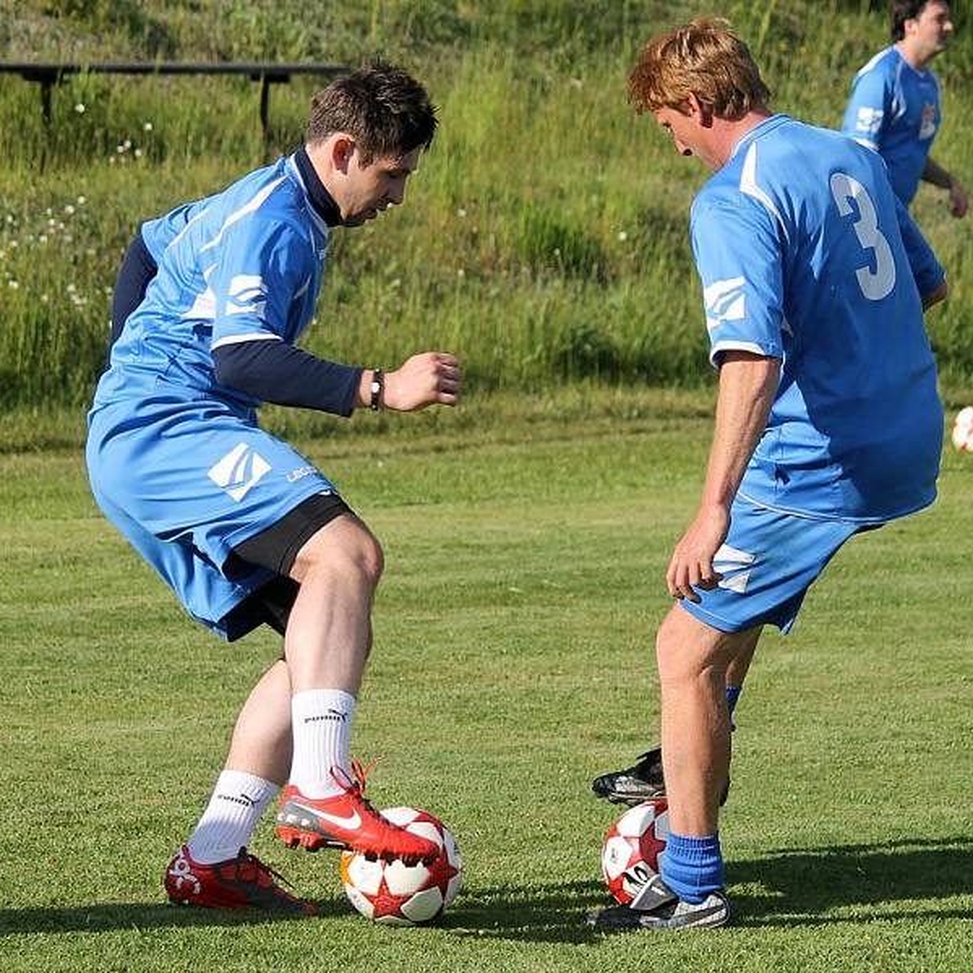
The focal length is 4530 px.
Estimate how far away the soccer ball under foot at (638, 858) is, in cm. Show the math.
Opposite edges: (646, 801), (620, 904)
Real size ≈ 23.5 cm
Apparent size = √((646 - 620)² + (904 - 801)²) = 106 px
Depth = focal length × real size / apparent size = 4530 × 23.5 / 106 = 1004.3 cm
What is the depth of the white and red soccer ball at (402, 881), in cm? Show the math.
Opposite edges: (339, 865), (462, 865)
Real size ≈ 25.9 cm
Apparent size = 462 - 339 = 123 px
Depth = focal length × real size / apparent size = 4530 × 25.9 / 123 = 953.9 cm
